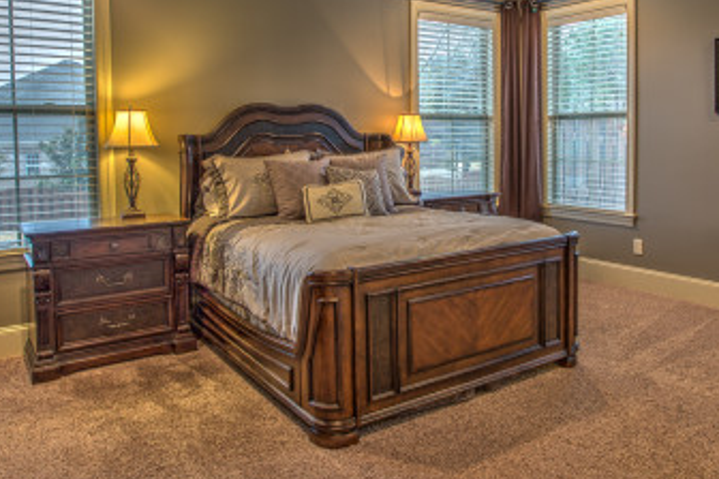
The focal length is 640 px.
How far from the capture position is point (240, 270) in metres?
3.38

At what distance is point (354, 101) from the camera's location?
498 cm

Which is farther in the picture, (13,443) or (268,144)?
(268,144)

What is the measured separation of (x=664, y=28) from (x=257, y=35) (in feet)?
10.0

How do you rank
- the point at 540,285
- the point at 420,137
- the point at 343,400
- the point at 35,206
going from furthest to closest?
the point at 420,137 → the point at 35,206 → the point at 540,285 → the point at 343,400

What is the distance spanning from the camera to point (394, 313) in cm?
285

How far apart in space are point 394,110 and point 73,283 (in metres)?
2.71

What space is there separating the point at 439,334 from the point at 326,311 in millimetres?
597

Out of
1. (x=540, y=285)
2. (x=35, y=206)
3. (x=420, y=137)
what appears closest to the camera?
(x=540, y=285)

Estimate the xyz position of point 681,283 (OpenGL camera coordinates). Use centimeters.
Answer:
(246, -33, -468)

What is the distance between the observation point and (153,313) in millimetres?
3906

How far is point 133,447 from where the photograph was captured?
2870 millimetres

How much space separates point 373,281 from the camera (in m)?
2.76

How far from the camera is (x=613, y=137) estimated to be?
16.6 ft

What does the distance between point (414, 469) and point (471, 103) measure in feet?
12.5

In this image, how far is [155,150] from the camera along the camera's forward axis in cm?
428

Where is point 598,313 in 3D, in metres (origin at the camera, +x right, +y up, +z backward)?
(1.68, -0.51, -4.39)

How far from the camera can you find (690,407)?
2.91m

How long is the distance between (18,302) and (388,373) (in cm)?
243

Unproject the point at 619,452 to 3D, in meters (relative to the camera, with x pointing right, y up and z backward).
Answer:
(1.05, -0.84, -2.57)

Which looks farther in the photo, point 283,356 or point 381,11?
point 381,11

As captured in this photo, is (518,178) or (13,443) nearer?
(13,443)

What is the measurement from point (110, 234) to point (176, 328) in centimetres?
68
